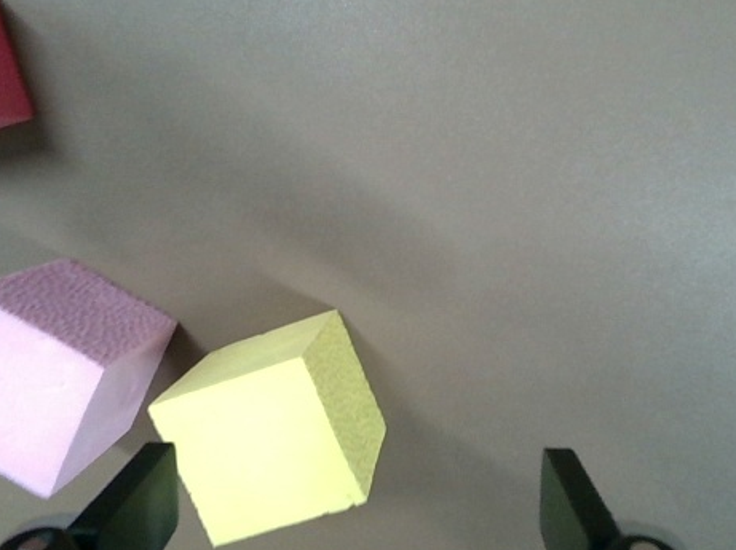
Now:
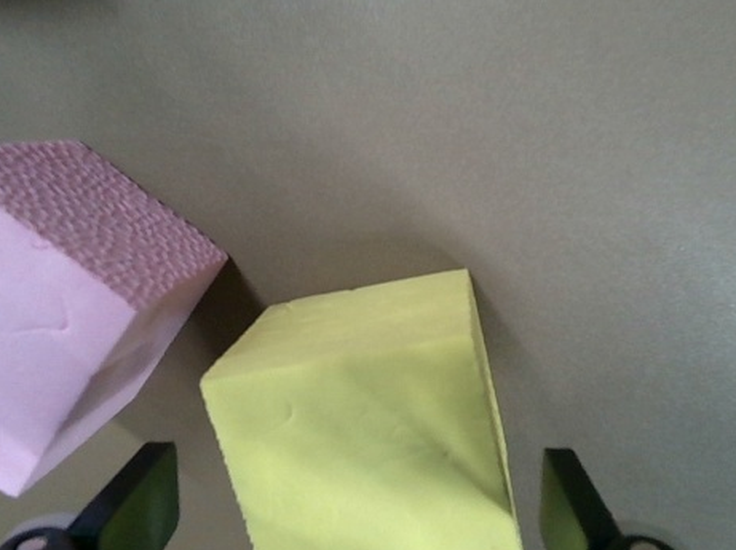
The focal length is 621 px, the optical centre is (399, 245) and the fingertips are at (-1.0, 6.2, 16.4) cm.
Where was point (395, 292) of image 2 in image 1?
[285, 332]
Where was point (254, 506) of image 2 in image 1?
[195, 482]
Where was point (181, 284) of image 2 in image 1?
[138, 347]
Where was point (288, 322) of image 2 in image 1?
[214, 362]
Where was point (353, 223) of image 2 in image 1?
[258, 289]
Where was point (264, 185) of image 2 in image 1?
[194, 271]
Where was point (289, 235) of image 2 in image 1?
[217, 301]
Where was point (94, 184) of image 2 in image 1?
[78, 288]
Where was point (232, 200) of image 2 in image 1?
[174, 283]
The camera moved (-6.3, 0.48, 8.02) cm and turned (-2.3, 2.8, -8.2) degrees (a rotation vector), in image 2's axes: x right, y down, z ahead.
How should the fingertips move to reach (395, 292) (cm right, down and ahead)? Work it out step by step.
In image 1: (285, 332)
Lens distortion: small
With the camera's turn undone = (285, 332) rotated by (2.3, -2.8, 8.2) degrees = (244, 288)
Parallax in x = 244 - 395 = -151 px
Pixels from centre = 244 - 399 = -155 px
Depth = (focal length * move right - pixels from centre * move ahead) / parallax = (621 * (-6.3) - (-155) * 8.02) / (-151) = (-3912.3 - (-1243.1)) / (-151) = -2669.2 / (-151) = 17.7 cm
Right of the camera = (x - centre x) * depth / focal length = (395 - 399) * 17.7 / 621 = -0.1 cm
Down from the camera = (y - centre y) * depth / focal length = (292 - 245) * 17.7 / 621 = 1.3 cm
From the fingertips = (right, down, depth) - fingertips = (-0.1, 1.3, 17.7) - (-1.0, 6.2, 16.4) = (0.9, -4.9, 1.3) cm
Between the fingers? no
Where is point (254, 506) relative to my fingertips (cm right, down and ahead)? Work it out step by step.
In image 1: (195, 482)
Lens distortion: small
With the camera's turn undone = (195, 482) rotated by (2.3, -2.8, 8.2) degrees = (134, 424)
Parallax in x = 134 - 254 = -120 px
Pixels from centre = 134 - 399 = -265 px
Depth = (focal length * move right - pixels from centre * move ahead) / parallax = (621 * (-6.3) - (-265) * 8.02) / (-120) = (-3912.3 - (-2125.3)) / (-120) = -1787 / (-120) = 14.9 cm
Right of the camera = (x - centre x) * depth / focal length = (254 - 399) * 14.9 / 621 = -3.5 cm
Down from the camera = (y - centre y) * depth / focal length = (506 - 245) * 14.9 / 621 = 6.3 cm
From the fingertips = (right, down, depth) - fingertips = (-3.5, 6.3, 14.9) - (-1.0, 6.2, 16.4) = (-2.5, 0.1, -1.5) cm
Between the fingers? maybe
